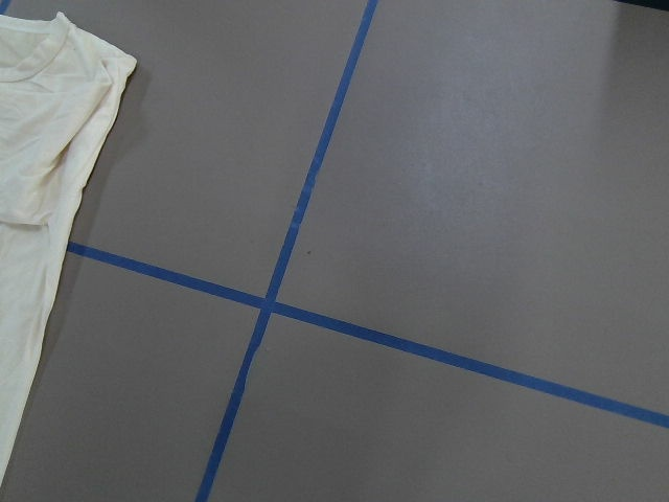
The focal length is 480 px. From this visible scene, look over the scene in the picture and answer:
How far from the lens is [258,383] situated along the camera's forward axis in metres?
0.42

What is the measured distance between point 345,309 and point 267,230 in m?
0.10

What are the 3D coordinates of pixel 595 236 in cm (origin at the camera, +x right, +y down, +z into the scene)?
(23.5, -1.1, 43.8)

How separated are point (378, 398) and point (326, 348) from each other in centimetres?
6.1

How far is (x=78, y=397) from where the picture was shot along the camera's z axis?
42.3 cm

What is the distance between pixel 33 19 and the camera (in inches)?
21.07

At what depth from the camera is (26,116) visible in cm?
50.0

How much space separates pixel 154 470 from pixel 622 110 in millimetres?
541

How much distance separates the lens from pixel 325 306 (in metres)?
0.43

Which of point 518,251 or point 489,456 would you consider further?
point 518,251

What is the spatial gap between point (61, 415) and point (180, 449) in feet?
0.36

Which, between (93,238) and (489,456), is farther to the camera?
(93,238)

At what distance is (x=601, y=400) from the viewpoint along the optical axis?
1.318 ft

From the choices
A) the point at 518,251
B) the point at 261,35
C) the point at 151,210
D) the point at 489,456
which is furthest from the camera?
the point at 261,35

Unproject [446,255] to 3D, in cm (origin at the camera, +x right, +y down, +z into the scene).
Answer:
(10.1, 0.6, 44.0)

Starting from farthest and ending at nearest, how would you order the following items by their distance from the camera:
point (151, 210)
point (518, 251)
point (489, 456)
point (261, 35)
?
point (261, 35) → point (151, 210) → point (518, 251) → point (489, 456)

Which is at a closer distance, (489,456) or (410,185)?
(489,456)

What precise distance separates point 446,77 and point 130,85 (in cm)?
32.8

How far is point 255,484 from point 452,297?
0.23 meters

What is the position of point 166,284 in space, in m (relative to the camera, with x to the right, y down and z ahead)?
(-0.156, 0.033, 0.446)

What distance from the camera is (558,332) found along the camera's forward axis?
41.8 cm

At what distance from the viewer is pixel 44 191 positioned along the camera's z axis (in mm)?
474

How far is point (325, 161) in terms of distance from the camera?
18.53 inches
